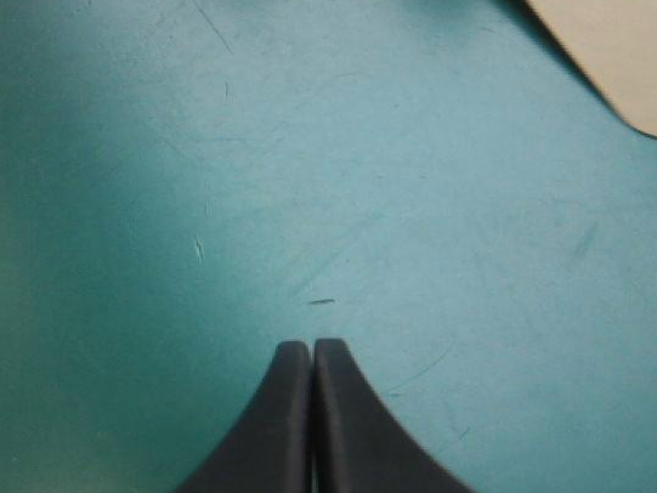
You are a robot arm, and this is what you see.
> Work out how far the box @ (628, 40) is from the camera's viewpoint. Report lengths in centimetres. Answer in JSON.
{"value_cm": 25.0}
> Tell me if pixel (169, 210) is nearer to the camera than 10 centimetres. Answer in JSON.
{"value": false}
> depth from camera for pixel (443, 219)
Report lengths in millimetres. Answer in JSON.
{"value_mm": 230}
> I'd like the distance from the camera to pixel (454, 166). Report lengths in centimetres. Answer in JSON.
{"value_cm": 23.6}
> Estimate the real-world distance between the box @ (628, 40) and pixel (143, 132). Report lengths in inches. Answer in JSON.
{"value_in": 7.9}
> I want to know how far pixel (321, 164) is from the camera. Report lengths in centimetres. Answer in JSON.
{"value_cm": 23.7}
